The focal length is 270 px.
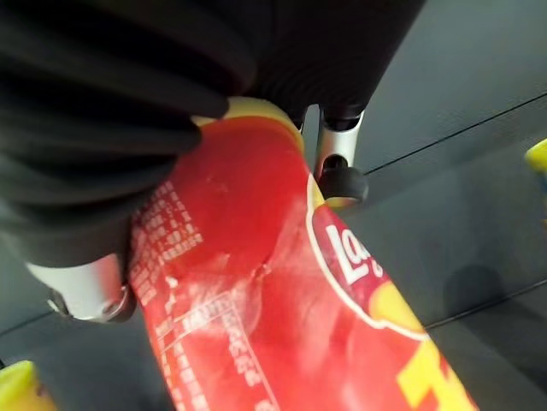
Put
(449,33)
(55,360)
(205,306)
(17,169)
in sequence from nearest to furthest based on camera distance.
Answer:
1. (17,169)
2. (205,306)
3. (449,33)
4. (55,360)

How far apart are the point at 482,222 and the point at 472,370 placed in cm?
16.2

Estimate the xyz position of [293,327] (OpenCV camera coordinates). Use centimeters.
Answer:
(0.8, 2.6, 6.5)

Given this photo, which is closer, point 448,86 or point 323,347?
point 323,347

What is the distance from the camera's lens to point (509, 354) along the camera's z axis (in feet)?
0.920

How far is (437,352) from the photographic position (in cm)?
6.7

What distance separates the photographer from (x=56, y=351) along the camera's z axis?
38.7cm

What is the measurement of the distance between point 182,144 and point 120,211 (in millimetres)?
22

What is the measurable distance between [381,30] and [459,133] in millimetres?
306

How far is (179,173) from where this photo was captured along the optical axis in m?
0.076

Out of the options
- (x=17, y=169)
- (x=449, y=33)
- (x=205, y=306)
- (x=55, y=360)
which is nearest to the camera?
(x=17, y=169)

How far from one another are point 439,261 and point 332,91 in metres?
0.324

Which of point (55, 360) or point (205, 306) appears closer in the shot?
point (205, 306)

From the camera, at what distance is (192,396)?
0.066 m

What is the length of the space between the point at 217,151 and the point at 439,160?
31.1cm

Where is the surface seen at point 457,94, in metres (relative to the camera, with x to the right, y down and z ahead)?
(0.210, -0.132, 0.285)

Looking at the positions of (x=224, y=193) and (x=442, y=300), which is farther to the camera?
(x=442, y=300)

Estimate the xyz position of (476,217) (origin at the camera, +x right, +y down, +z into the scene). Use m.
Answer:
(0.251, -0.002, 0.312)

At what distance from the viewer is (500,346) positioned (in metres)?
0.294

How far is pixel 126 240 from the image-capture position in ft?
0.254

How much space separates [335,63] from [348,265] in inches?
2.08

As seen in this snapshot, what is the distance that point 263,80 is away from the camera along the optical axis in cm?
7.4

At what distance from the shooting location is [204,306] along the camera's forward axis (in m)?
0.070
